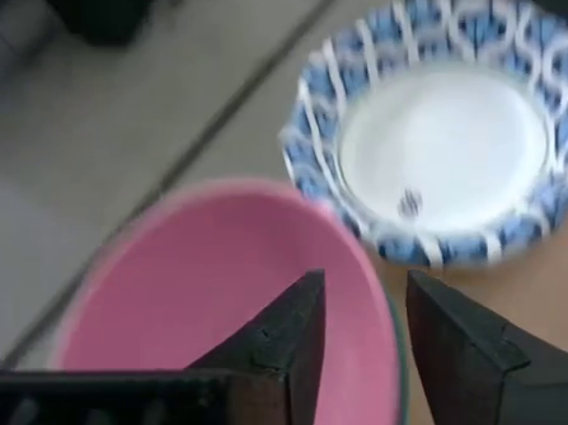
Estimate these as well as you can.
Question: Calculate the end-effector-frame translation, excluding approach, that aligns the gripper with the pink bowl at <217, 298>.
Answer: 6.7 centimetres left / 5.6 centimetres down

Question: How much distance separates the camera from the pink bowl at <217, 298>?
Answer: 20.9 centimetres

